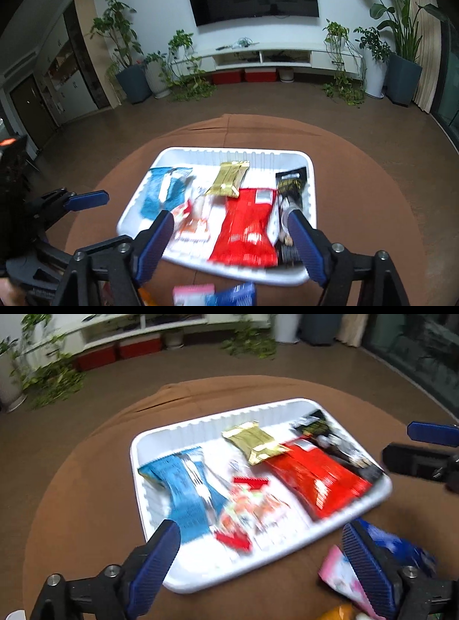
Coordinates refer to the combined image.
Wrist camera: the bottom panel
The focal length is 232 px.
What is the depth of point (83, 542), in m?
0.190
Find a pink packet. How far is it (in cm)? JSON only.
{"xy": [341, 577], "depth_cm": 18.5}
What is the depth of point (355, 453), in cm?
27.2
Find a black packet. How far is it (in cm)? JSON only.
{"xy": [333, 442], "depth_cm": 28.7}
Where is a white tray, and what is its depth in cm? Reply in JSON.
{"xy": [178, 442], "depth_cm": 29.0}
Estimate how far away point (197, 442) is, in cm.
30.3
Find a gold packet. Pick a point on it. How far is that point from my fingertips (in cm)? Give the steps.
Where the fingertips would meet: at (260, 521), depth ≈ 13.1 cm
Gold packet: at (254, 442), depth ≈ 28.3 cm
Ahead = object depth - fingertip depth = 28.3 - 13.1 = 15.2 cm
Right of the fingertips ≈ -0.7 cm
Down from the fingertips ≈ -5.7 cm
Straight-line distance = √(ahead² + right² + down²) = √(15.2² + (-0.7)² + (-5.7)²) = 16.2 cm
